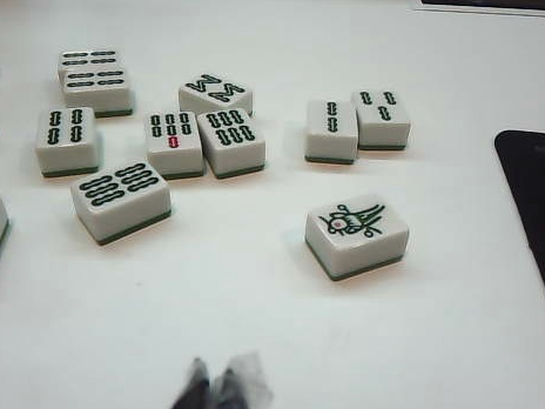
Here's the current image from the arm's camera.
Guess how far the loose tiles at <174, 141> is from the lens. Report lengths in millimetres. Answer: 324
